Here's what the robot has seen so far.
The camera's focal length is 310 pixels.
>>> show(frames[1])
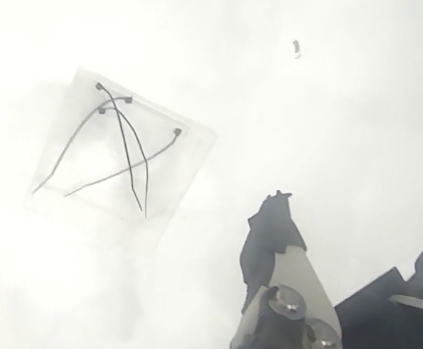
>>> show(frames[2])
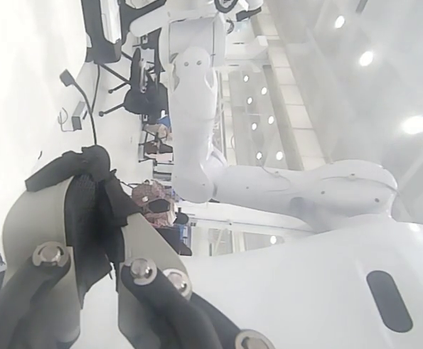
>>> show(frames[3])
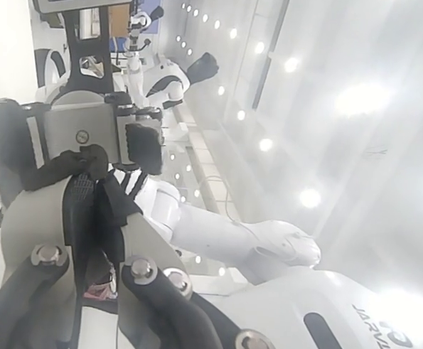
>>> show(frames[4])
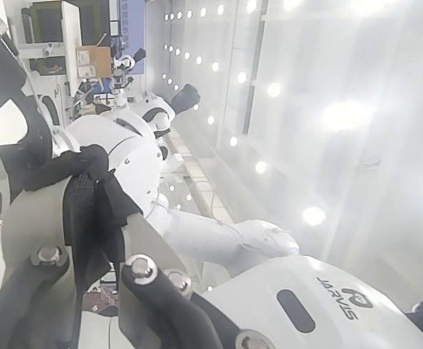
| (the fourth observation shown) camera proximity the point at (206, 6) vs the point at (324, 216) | The point at (324, 216). |
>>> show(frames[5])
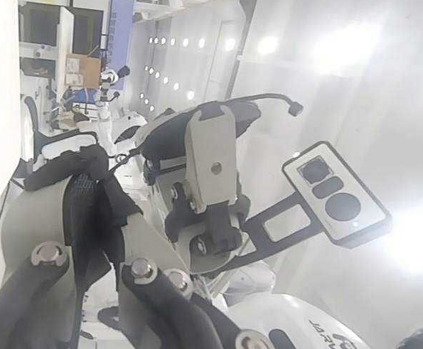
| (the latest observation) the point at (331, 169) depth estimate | 24.5 centimeters. |
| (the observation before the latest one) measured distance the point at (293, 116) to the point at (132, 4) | 342.3 centimeters. |
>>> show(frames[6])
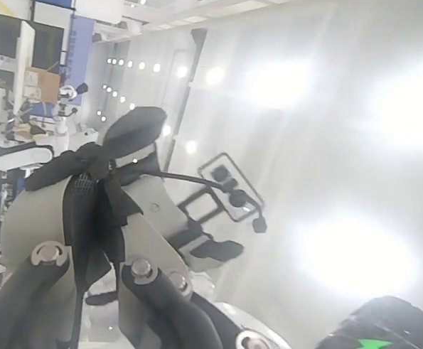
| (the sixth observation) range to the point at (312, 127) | 494.2 centimeters. |
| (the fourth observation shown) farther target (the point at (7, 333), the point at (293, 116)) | The point at (293, 116). |
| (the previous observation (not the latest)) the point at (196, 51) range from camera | 670.3 centimeters. |
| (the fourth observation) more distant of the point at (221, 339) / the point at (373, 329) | The point at (373, 329). |
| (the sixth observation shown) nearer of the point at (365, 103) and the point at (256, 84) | The point at (365, 103). |
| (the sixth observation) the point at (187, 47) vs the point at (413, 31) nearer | The point at (413, 31). |
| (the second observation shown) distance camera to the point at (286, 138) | 577.4 centimeters. |
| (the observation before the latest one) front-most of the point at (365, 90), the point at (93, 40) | The point at (93, 40). |
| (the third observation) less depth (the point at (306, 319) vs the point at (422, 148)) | The point at (306, 319). |
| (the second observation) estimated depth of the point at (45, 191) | 10.3 centimeters. |
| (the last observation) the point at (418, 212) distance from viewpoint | 416.4 centimeters. |
